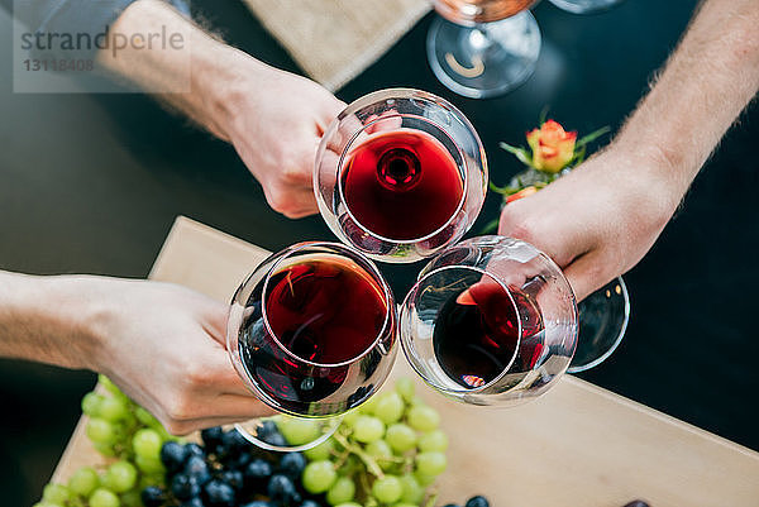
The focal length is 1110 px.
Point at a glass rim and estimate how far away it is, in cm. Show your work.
Pixel: (352, 257)
Opposite edges: (265, 276), (390, 320)
Span in the image = √((390 - 265)² + (320 - 276)²) = 133 px
True span ≈ 7.3 cm
Distance from the camera = focal length · true span / span in the image = 1110 · 7.3 / 133 = 60.9 cm
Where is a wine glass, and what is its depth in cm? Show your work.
Pixel: (310, 340)
Opposite edges: (282, 449), (335, 244)
Span in the image = √((335 - 282)² + (449 - 244)²) = 212 px
True span ≈ 11.9 cm
Distance from the camera = focal length · true span / span in the image = 1110 · 11.9 / 212 = 62.3 cm
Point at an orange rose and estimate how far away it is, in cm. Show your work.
Pixel: (552, 147)
Opposite edges: (549, 171), (553, 120)
Span in the image = √((553 - 549)² + (171 - 120)²) = 51 px
True span ≈ 3.5 cm
Distance from the camera = focal length · true span / span in the image = 1110 · 3.5 / 51 = 76.2 cm
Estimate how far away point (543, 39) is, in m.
0.909
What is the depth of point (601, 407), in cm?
76.9
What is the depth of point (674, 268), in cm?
83.9
